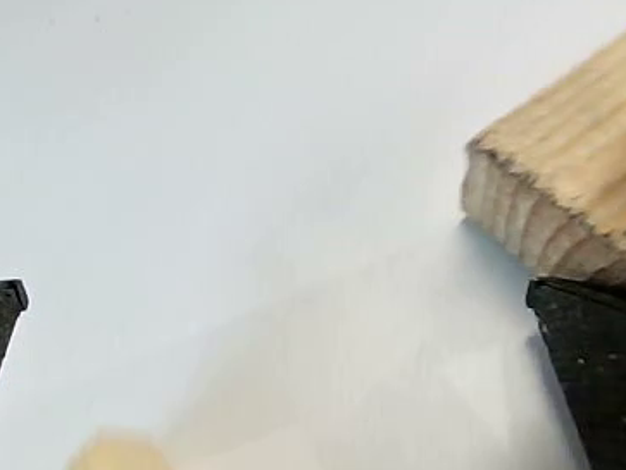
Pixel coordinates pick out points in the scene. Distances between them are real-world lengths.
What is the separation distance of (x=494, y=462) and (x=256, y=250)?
7.0cm

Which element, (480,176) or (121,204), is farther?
(121,204)

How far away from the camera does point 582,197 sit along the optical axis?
0.091 meters

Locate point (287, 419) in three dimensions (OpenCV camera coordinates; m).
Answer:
(-0.005, 0.038, 0.106)

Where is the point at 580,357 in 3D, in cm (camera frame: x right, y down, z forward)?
(3.8, 1.8, 7.9)

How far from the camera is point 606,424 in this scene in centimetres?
7.6

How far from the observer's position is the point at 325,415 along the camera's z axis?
0.105m

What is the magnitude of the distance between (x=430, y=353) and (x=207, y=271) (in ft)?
0.192

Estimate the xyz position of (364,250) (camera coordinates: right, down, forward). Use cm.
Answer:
(1.2, 0.4, 12.5)

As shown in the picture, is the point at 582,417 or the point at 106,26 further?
the point at 106,26

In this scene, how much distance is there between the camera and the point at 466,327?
4.31 inches

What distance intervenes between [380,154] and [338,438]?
0.243ft

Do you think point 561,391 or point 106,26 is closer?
point 561,391

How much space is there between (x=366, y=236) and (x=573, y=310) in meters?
0.053

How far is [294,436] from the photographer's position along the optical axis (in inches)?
4.07

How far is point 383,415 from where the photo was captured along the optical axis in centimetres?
10.3

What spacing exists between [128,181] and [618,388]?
0.138 m

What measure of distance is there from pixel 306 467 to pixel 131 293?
0.066 metres

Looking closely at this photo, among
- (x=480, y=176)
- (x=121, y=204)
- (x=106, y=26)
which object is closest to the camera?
(x=480, y=176)

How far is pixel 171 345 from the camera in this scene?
0.122 metres

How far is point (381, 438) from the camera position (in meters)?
0.100

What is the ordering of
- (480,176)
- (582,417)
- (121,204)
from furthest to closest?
(121,204) > (480,176) > (582,417)

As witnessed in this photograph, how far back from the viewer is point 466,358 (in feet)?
0.348
